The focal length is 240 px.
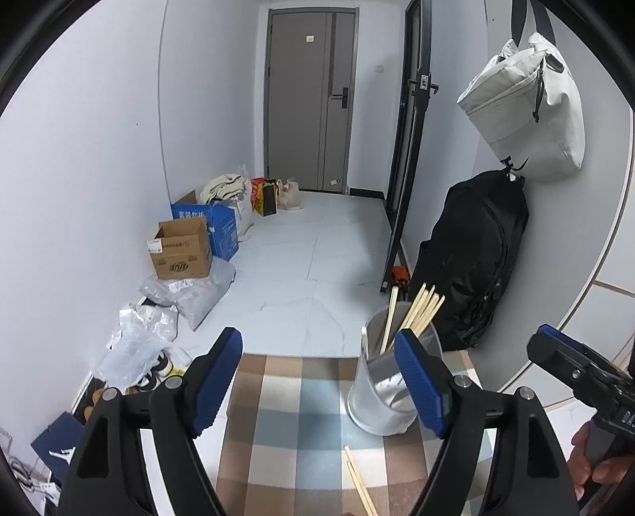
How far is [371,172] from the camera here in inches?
88.56

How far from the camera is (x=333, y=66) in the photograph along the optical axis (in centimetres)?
165.5

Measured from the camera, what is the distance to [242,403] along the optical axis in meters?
0.333

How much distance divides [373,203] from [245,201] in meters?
1.303

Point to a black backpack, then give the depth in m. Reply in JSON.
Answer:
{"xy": [472, 258], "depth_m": 0.402}

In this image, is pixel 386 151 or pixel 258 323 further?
pixel 386 151

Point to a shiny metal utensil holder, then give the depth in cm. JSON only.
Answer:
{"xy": [380, 401], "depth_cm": 23.9}

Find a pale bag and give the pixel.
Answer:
(523,115)

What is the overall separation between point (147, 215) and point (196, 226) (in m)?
0.255

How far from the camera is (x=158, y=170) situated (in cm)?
93.3

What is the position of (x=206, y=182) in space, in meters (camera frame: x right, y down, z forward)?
(-0.736, -0.592, 1.442)

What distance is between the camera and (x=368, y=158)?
2175 millimetres

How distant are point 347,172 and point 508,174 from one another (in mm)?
2073

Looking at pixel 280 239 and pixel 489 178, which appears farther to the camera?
pixel 280 239

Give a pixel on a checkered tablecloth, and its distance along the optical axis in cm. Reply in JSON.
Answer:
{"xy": [293, 432], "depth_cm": 30.3}

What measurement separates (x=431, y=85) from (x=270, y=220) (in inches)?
56.97

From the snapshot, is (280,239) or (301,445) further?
(280,239)

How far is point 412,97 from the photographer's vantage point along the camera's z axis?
1.405 meters

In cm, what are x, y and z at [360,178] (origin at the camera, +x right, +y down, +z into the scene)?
(44.0, -93.0, 231.1)

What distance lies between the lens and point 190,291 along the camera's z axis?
3.134 feet

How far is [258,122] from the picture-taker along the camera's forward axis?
202.0 centimetres
